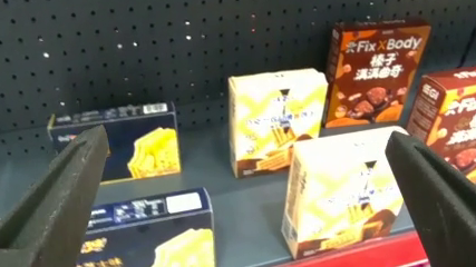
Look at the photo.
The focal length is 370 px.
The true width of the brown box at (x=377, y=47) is 0.148 m.
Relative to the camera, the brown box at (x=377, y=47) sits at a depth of 0.558 m.
